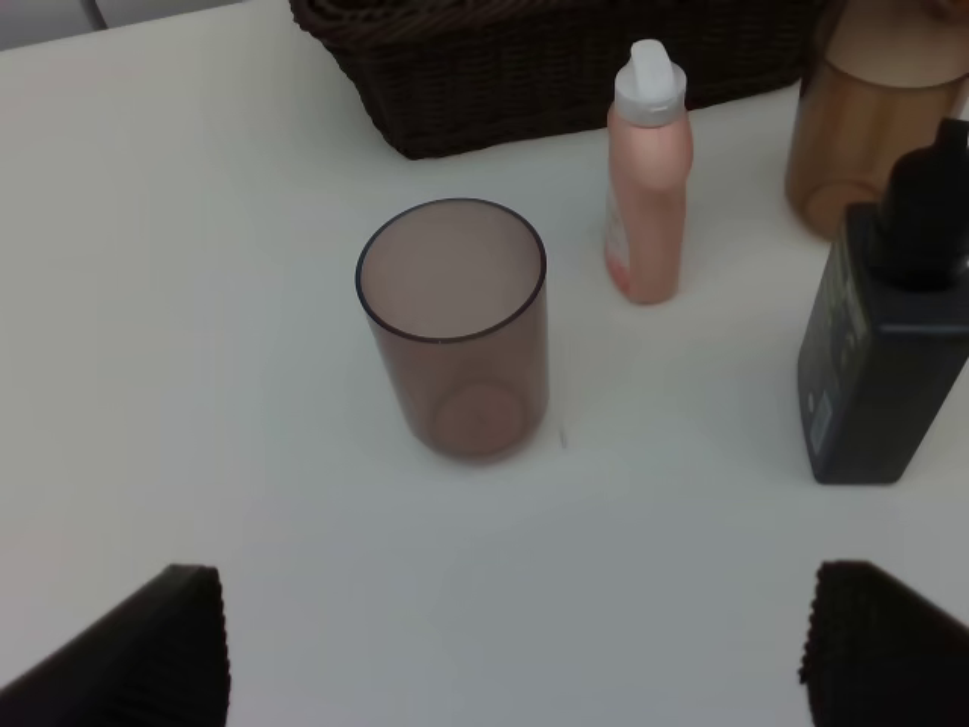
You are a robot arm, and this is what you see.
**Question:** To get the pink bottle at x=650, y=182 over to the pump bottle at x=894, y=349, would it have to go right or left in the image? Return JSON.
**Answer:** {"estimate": "right"}

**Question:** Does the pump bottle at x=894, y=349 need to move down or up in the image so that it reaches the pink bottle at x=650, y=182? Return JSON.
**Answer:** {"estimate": "up"}

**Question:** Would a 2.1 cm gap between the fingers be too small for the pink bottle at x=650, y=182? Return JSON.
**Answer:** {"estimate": true}

